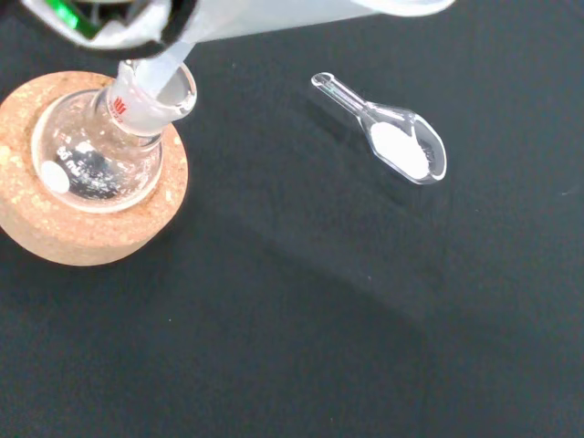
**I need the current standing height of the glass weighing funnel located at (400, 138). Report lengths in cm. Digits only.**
2.0

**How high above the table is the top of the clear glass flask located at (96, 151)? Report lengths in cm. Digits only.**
9.6

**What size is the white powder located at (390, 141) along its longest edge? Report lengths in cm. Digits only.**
4.9

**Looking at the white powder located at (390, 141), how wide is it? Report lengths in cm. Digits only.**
2.0

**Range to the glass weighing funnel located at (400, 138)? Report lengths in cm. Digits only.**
36.2

